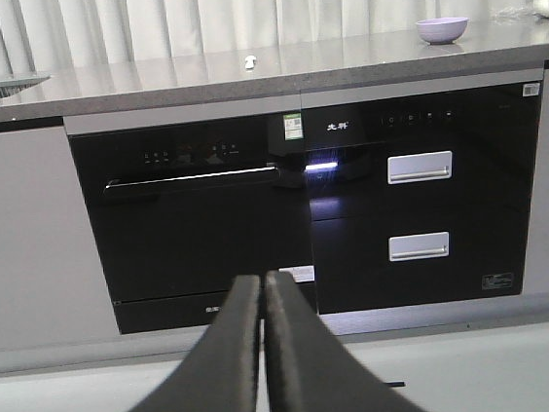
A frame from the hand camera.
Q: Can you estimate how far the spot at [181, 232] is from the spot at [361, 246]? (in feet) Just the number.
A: 1.6
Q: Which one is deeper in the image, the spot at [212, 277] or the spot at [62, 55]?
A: spot at [62, 55]
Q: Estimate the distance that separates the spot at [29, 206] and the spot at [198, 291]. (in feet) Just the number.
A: 1.6
